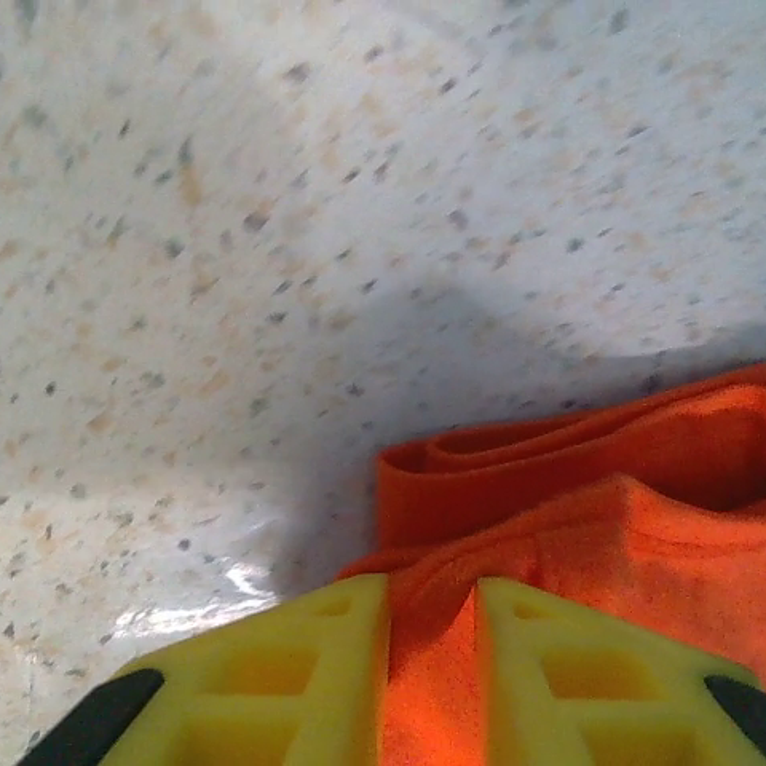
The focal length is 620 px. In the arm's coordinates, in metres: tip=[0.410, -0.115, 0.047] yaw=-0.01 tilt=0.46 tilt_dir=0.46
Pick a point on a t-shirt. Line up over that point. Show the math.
T-shirt: pixel (663, 527)
Where the gripper would land: (413, 584)
Offset right in the image ≈ 0.052 m
Offset up in the image ≈ -0.001 m
Image right, in the arm's axes = (cos(yaw), sin(yaw)) = (cos(-0.01), sin(-0.01)) = (1.000, -0.010)
Image up, in the arm's axes = (-sin(yaw), cos(yaw)) = (0.010, 1.000)
Move = offset right × image right + offset up × image up = 0.052 × (1.000, -0.010) + (-0.001) × (0.010, 1.000) = (0.052, -0.002) m
Goal = tip + move = (0.410, -0.115) + (0.052, -0.002) = (0.462, -0.117) m
Distance to move = √(0.052² + (-0.002)²) = 0.052 m
Already lined up (within 0.02 m)? 0.052 ≥ 0.02, so no
